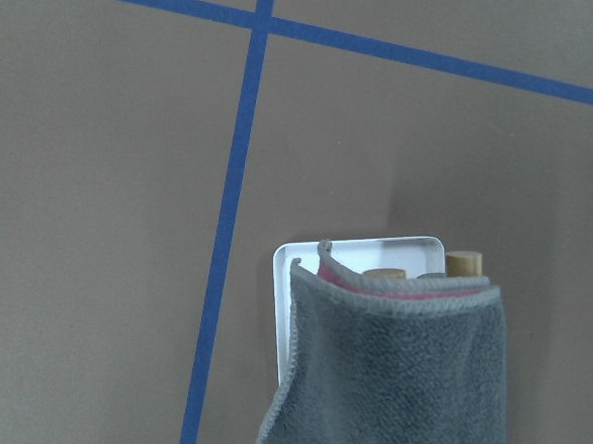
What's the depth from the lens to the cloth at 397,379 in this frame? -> 6.2 inches.
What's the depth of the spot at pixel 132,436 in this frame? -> 11.3 inches.
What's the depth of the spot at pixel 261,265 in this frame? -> 11.3 inches.
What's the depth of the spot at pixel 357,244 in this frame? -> 11.4 inches.
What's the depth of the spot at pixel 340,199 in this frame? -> 11.4 inches.
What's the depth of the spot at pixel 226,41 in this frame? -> 11.1 inches.
